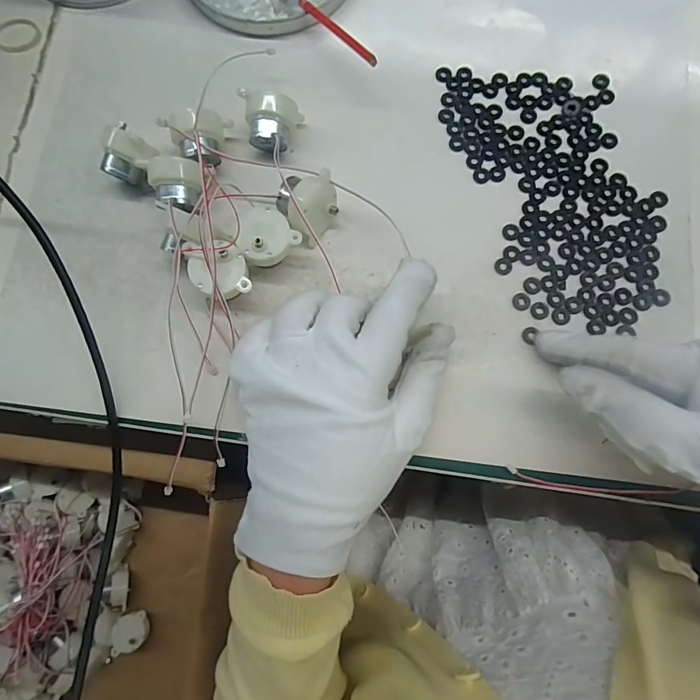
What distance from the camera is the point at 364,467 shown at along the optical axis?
198mm

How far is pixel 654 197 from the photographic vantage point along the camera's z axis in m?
0.277

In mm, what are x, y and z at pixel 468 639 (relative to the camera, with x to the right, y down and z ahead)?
(70, 171, 248)

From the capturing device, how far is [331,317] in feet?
0.691

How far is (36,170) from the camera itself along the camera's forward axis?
0.892 feet

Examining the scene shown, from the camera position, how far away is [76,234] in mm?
262

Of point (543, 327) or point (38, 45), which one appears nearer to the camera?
point (543, 327)

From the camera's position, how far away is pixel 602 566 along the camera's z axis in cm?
28.1

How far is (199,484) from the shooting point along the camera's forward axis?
0.293 meters

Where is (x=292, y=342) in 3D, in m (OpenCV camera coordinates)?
(-0.029, -0.004, 0.214)

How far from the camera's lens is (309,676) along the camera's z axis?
231 mm

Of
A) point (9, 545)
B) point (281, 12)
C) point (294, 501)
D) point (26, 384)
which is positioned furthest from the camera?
point (9, 545)

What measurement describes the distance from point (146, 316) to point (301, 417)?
5.07 inches

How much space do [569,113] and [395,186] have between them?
127mm

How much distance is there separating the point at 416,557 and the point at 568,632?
13.9cm

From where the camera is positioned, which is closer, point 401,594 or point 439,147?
point 439,147

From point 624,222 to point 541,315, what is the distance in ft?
0.270

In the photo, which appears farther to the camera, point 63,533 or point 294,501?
point 63,533

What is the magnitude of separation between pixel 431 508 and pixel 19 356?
34.2cm

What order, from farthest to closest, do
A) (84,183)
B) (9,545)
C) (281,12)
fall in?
1. (9,545)
2. (281,12)
3. (84,183)

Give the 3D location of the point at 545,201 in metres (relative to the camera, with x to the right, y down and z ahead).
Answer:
(0.124, -0.094, 0.276)

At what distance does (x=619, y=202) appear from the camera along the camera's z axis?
0.276m
